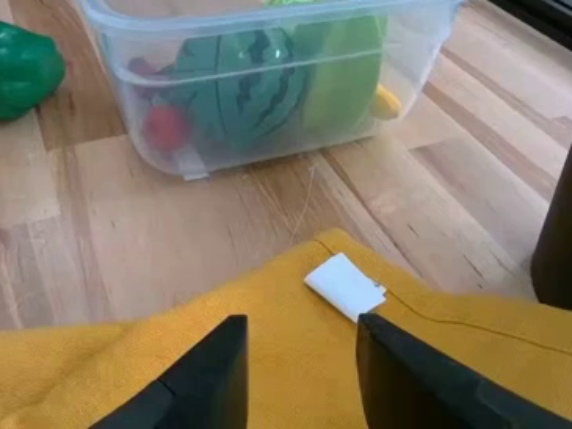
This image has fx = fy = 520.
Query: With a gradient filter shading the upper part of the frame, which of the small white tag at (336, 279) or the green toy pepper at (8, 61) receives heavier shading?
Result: the green toy pepper
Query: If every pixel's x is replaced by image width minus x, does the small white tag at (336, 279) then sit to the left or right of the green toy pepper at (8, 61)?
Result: left
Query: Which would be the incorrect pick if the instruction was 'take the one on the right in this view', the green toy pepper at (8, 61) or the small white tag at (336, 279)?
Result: the green toy pepper
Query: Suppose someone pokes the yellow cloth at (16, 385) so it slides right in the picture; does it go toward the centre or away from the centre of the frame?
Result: toward the centre
